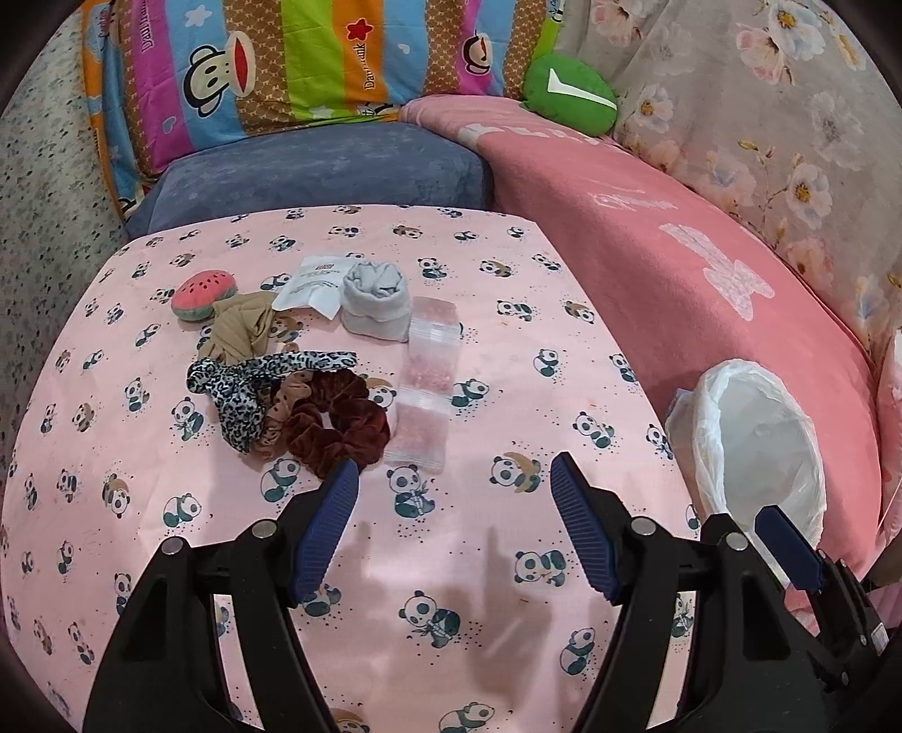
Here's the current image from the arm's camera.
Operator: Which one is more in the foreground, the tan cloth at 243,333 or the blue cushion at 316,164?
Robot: tan cloth
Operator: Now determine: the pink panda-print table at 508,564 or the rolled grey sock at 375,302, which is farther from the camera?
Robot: rolled grey sock
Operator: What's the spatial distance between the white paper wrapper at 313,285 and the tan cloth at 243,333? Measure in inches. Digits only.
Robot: 2.8
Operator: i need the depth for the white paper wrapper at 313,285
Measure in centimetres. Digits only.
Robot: 26.1
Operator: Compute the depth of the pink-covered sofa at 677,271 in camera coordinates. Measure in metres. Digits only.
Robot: 0.398
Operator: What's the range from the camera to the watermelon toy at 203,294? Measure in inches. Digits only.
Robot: 9.5
